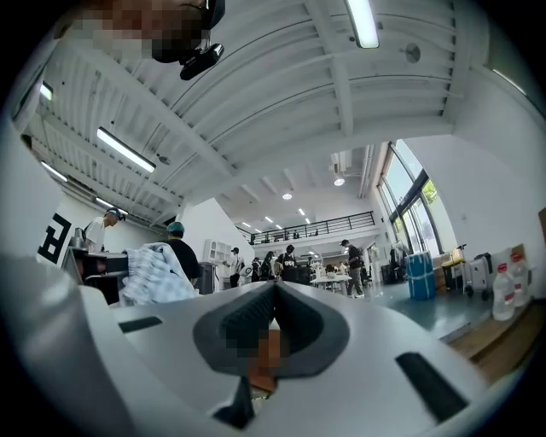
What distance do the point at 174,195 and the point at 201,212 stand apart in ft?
3.75

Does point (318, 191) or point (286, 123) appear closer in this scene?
point (286, 123)

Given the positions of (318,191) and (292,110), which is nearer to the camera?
(292,110)

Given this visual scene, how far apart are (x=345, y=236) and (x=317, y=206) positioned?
7.568 ft

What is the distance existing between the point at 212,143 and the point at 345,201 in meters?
7.16

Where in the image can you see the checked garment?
[153,273]

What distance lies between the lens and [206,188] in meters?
2.51

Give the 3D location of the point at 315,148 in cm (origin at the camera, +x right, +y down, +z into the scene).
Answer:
(54.6, -98.2, 162.1)

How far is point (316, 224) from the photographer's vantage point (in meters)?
7.09

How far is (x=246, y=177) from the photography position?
2.08 metres

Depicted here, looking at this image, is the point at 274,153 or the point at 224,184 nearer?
the point at 274,153

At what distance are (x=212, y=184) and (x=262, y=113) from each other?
1673 mm

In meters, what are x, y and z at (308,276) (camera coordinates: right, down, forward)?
(0.661, 1.170, 2.458)

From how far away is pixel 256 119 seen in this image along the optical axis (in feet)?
4.66

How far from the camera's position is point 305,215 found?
7.38m

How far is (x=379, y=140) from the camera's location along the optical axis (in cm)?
133.4

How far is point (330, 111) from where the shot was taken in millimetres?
1298

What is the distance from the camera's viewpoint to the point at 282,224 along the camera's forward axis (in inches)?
303.37
